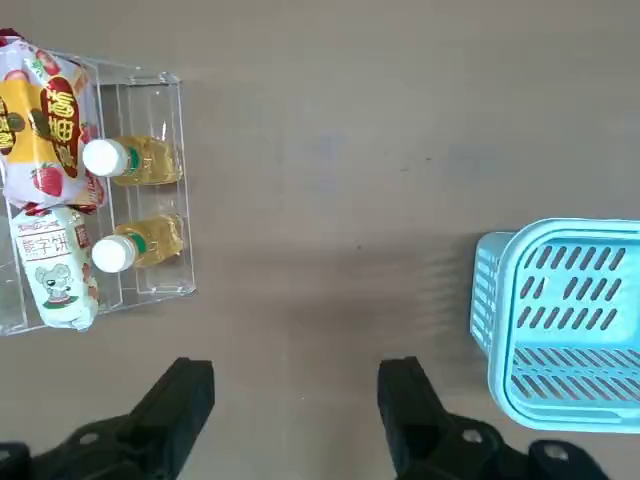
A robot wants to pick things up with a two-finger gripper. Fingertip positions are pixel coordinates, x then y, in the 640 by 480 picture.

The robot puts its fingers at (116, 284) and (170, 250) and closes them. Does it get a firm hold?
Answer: No

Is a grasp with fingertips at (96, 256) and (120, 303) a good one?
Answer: No

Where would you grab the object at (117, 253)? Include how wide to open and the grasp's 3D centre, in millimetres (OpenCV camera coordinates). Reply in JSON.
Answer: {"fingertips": [[114, 225], [133, 274]], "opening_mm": 62, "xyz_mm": [-233, 7, 450]}

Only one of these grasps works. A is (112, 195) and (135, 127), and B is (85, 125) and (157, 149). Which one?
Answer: A

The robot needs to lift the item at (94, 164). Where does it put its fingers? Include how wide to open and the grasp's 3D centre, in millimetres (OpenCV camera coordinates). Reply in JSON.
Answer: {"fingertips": [[108, 193], [118, 123]], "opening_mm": 79, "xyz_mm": [-238, -97, 435]}

